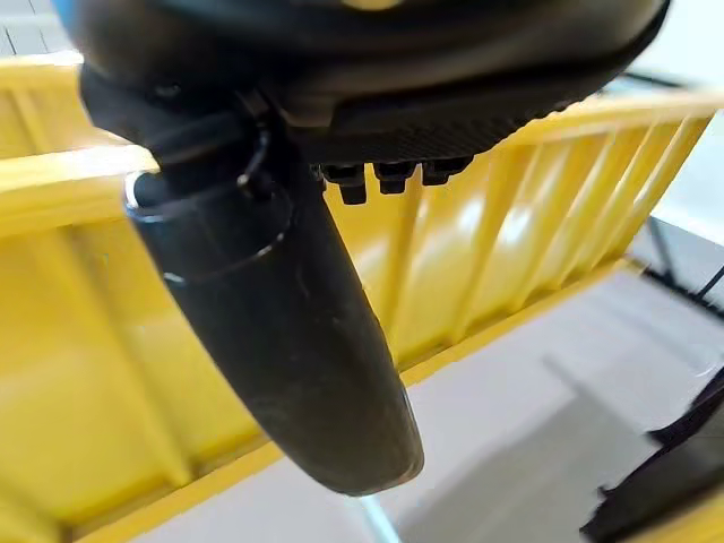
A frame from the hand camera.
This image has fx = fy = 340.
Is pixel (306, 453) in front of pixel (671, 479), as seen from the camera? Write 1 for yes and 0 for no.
1

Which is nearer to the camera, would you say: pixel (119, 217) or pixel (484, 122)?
Pixel (484, 122).

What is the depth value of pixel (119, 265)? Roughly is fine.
134mm.

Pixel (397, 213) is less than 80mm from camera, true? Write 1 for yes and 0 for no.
0

